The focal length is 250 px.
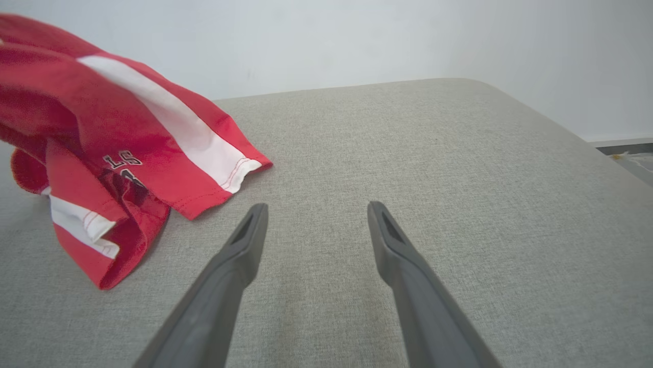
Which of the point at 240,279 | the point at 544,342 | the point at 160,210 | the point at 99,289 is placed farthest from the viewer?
the point at 160,210

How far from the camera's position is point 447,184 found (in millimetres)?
226

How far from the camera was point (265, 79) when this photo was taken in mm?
595

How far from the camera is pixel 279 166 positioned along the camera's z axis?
253 mm

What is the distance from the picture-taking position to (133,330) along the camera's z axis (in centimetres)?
15.8

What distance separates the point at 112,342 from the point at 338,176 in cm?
20.6

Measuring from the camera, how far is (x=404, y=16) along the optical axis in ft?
1.734

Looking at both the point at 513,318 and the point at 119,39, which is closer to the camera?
the point at 513,318

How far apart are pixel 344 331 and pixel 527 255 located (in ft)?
0.462

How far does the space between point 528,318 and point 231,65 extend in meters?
0.670

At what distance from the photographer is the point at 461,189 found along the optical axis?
0.726 feet

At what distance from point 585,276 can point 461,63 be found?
1.951ft

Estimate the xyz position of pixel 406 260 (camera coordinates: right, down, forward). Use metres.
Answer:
(0.025, 0.018, 0.080)

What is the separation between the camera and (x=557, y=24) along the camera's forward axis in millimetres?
541

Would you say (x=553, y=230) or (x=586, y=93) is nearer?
(x=553, y=230)

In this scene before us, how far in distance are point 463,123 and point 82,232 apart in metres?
0.389

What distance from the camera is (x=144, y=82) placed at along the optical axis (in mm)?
176

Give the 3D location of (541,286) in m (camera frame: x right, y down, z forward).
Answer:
(0.142, 0.056, 0.162)

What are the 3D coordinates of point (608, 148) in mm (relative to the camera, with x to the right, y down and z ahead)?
(889, -172, 749)

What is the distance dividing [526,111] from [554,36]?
425mm

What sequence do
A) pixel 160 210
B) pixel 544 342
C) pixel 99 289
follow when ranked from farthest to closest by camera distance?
pixel 160 210, pixel 99 289, pixel 544 342

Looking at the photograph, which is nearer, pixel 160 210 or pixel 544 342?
pixel 544 342

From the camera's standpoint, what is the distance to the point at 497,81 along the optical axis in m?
0.623
